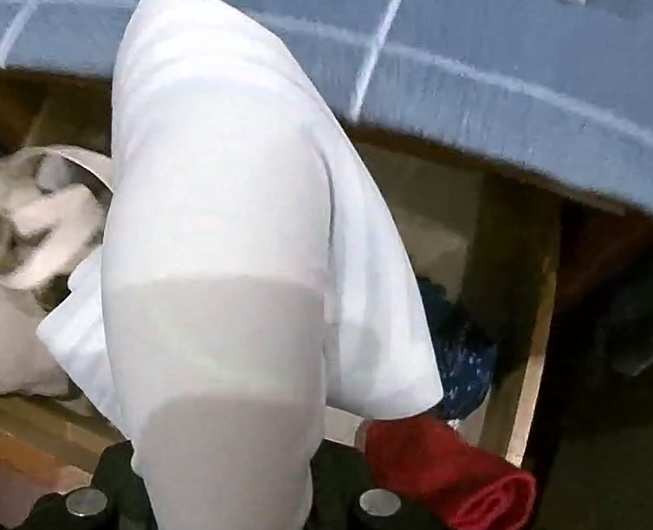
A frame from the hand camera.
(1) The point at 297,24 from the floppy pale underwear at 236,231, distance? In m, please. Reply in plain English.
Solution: That's roughly 0.092 m.
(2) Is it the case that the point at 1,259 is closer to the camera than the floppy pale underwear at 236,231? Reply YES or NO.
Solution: NO.
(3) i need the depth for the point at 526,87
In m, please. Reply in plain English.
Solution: I'd estimate 0.133 m.
